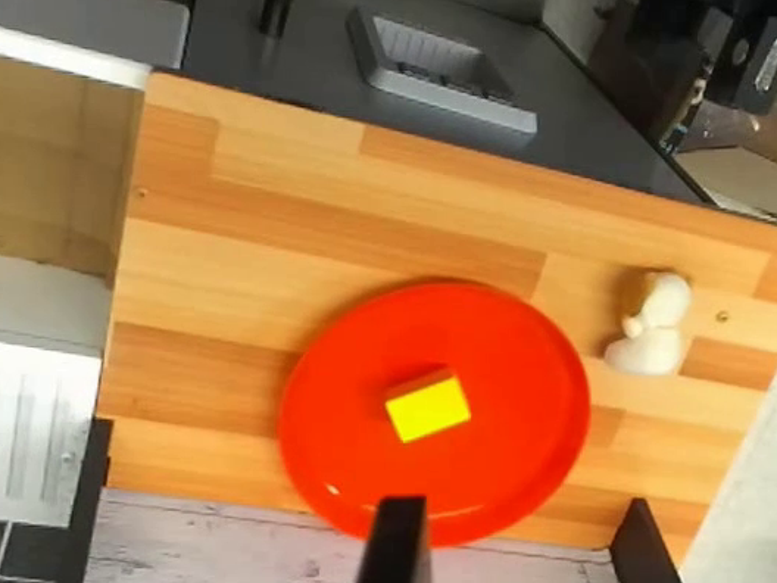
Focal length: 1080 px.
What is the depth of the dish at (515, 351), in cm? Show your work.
Physical size: about 18.5 cm
Opposite edges: (278, 394), (588, 429)
Apparent size = sqrt((588 - 278)^2 + (429 - 394)^2) = 312 px
Distance from the camera = focal length * physical size / apparent size = 1080 * 18.5 / 312 = 64.0 cm
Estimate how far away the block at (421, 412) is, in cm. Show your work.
Physical size: about 4.4 cm
Opposite edges: (393, 425), (463, 395)
Apparent size = sqrt((463 - 393)^2 + (425 - 395)^2) = 76 px
Distance from the camera = focal length * physical size / apparent size = 1080 * 4.4 / 76 = 62.5 cm
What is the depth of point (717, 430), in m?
0.70
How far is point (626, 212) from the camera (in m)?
0.60
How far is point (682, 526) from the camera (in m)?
0.74
